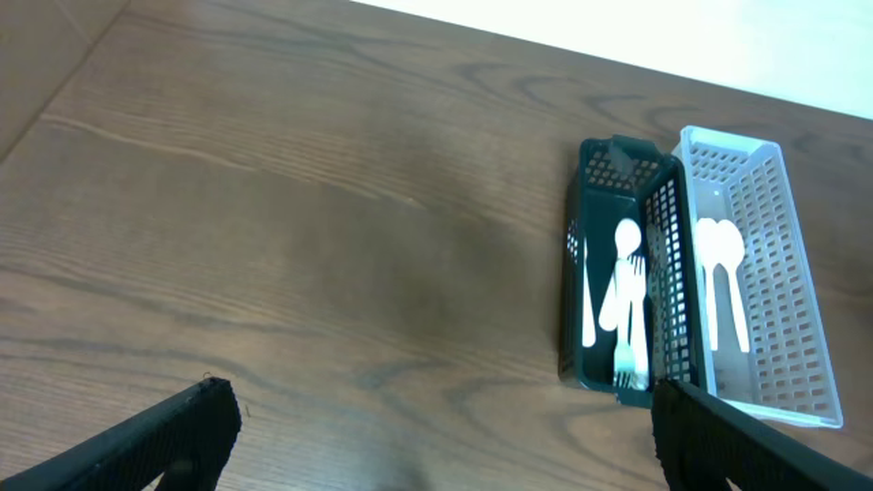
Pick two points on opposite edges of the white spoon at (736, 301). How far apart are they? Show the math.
Real size ≈ 16.4 cm
Opposite edges: (728, 220), (741, 349)
Apparent size = sqrt((741 - 728)^2 + (349 - 220)^2) = 130 px
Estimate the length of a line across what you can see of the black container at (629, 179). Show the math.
Real size ≈ 29.6 cm
Opposite edges: (612, 140), (635, 403)
Apparent size = sqrt((635 - 612)^2 + (403 - 140)^2) = 264 px
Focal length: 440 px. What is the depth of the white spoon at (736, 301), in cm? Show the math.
Distance from the camera = focal length * real size / apparent size = 440 * 16.4 / 130 = 55.5 cm
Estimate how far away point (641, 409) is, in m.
0.484
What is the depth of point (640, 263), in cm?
54.2
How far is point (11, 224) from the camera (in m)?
0.503
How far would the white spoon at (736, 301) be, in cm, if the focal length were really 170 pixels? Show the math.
Distance from the camera = focal length * real size / apparent size = 170 * 16.4 / 130 = 21.4 cm
